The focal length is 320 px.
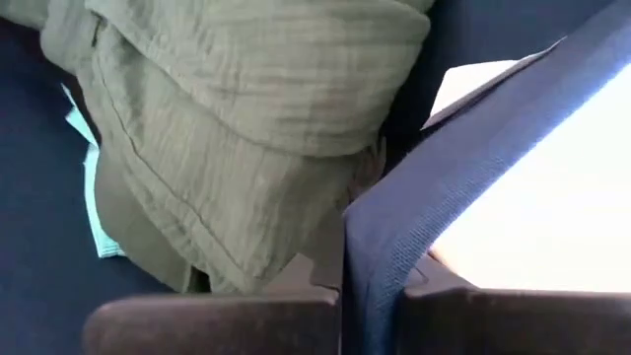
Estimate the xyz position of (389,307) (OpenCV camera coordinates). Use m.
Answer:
(0.014, 0.025, 0.060)

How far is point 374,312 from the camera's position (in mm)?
66

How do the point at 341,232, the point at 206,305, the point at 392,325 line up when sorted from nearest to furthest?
the point at 206,305
the point at 392,325
the point at 341,232

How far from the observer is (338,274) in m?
0.065

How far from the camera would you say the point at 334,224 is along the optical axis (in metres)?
0.092

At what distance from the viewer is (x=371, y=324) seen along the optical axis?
2.60 inches

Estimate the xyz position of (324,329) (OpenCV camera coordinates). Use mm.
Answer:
(1, 17, 35)

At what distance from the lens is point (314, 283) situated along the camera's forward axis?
0.199 ft

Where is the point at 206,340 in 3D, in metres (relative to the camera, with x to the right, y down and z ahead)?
(-0.012, 0.018, 0.035)

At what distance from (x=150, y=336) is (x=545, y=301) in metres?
0.044

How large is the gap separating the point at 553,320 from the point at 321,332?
25mm

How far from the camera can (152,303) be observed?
3.4 centimetres

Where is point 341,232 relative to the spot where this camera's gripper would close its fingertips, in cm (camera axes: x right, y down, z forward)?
(-0.3, -0.4, -2.3)

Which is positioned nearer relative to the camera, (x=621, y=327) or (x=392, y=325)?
(x=621, y=327)

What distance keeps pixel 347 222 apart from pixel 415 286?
0.036 m

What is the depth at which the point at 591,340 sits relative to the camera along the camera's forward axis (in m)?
0.035

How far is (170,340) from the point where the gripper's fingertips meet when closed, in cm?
7.8

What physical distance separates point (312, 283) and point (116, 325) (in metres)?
0.034

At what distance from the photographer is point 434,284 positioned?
0.197 ft

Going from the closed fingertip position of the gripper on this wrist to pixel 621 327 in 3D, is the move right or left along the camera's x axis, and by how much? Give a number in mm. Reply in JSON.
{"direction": "right", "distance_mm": 23}

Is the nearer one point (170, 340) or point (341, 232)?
point (170, 340)

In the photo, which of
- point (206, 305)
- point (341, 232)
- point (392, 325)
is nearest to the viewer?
point (206, 305)

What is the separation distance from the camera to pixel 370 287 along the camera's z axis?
0.222ft

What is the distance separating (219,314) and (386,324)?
39mm

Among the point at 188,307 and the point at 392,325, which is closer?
the point at 188,307
